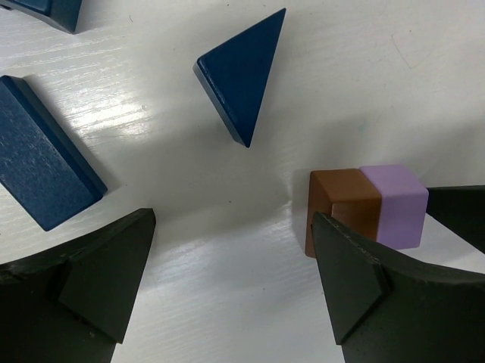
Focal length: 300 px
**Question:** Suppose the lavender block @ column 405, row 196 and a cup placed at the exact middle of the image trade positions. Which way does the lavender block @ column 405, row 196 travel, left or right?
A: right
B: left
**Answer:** B: left

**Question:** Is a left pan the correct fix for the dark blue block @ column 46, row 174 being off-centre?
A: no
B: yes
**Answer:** B: yes

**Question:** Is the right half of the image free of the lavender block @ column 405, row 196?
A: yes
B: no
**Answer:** B: no

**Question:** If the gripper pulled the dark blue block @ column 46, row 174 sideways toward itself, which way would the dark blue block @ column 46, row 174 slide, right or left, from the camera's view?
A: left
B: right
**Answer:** B: right

